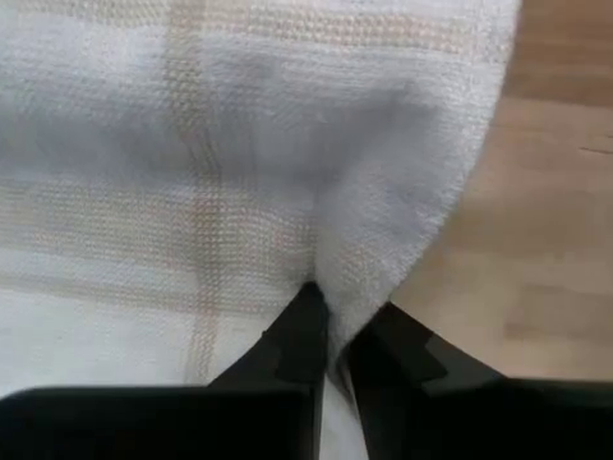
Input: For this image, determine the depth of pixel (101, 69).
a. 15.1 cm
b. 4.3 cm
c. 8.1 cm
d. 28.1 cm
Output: c
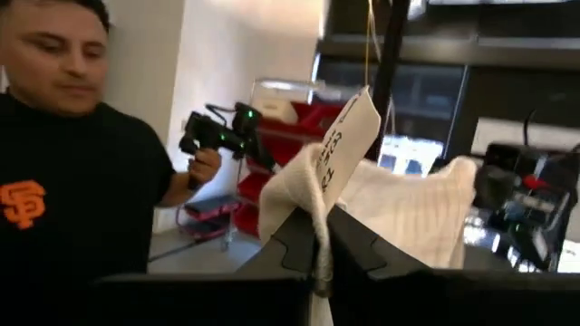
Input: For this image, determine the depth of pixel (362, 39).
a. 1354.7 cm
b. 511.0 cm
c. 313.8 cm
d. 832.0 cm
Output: c
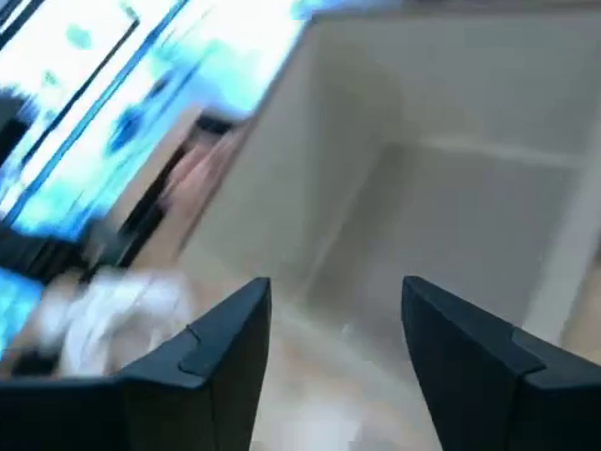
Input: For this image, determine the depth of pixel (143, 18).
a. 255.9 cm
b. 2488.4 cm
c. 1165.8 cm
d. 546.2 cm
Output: a
